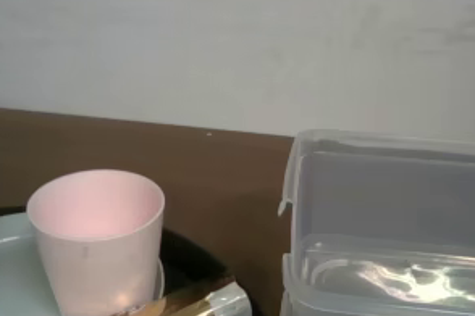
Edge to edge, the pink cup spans 6.8cm.
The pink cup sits 33.3cm from the camera.
